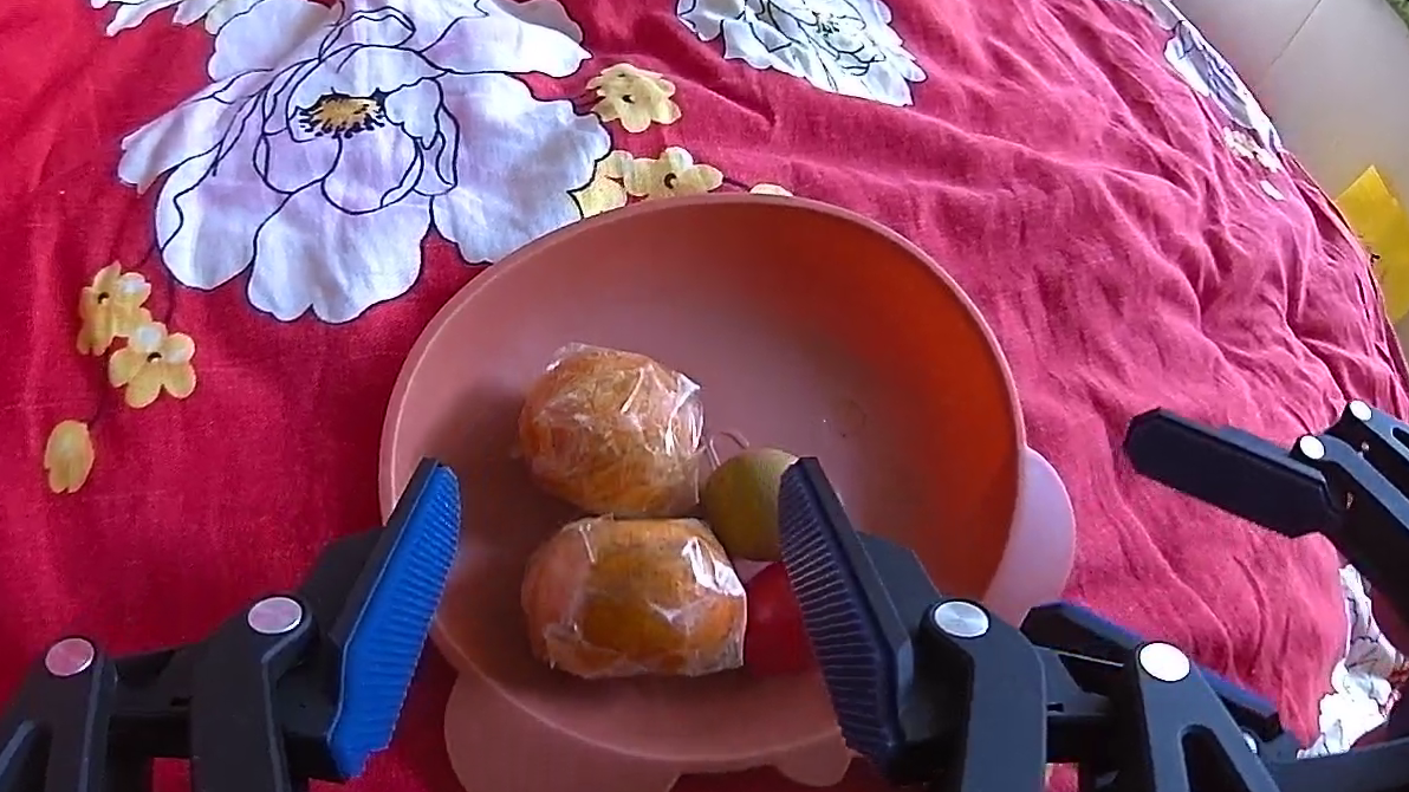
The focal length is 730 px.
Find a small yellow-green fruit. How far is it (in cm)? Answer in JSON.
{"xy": [742, 494], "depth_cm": 15.7}
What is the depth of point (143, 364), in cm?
15.2
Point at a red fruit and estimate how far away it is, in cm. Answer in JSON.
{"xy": [776, 628], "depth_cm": 14.2}
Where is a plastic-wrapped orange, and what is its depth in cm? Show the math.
Location: (611, 424)
Edges: (518, 424), (699, 437)
Apparent size = √((699 − 518)² + (437 − 424)²) = 181 px
True size ≈ 3.9 cm
Distance from the camera = focal length × true size ÷ apparent size = 730 × 3.9 ÷ 181 = 15.7 cm
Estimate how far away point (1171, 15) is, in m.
0.38
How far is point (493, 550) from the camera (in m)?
0.15
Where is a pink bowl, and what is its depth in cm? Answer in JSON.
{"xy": [822, 333], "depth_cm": 19.2}
